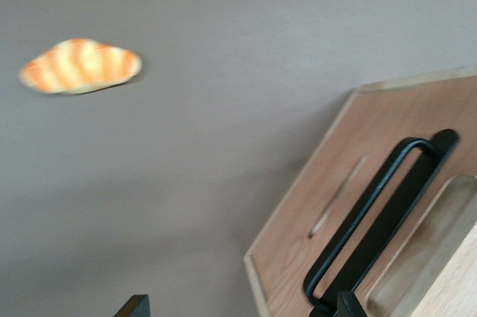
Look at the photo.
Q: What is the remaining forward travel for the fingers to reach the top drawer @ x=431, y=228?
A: Roughly 7.3 cm ahead of the tips.
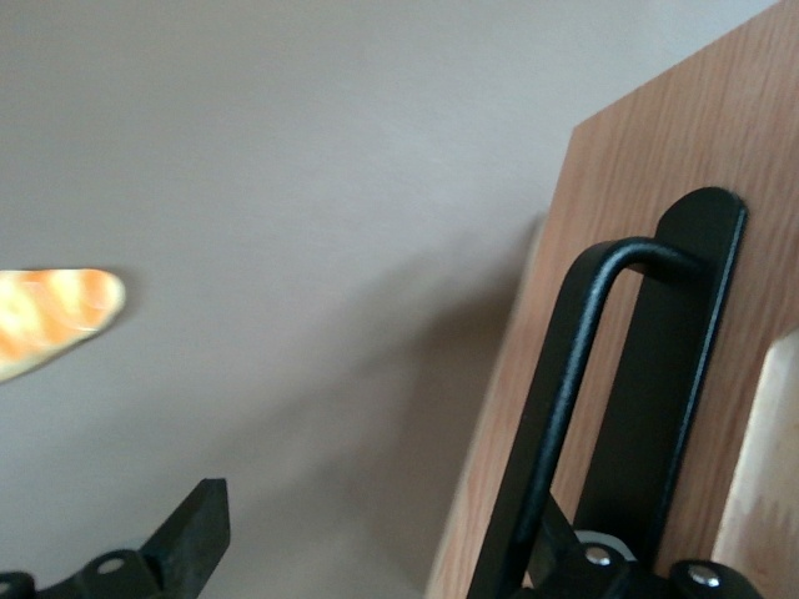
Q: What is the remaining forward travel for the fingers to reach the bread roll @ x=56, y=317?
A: Roughly 14.4 cm ahead of the tips.
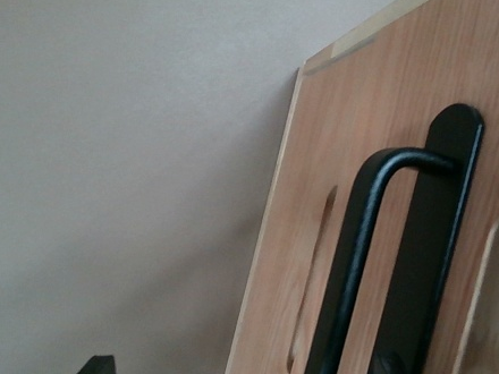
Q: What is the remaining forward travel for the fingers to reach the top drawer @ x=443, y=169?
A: Roughly 0.6 cm ahead of the tips.
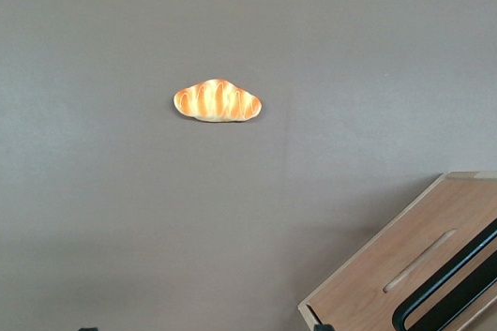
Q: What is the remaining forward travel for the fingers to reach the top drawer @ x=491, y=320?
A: Roughly 13.6 cm ahead of the tips.
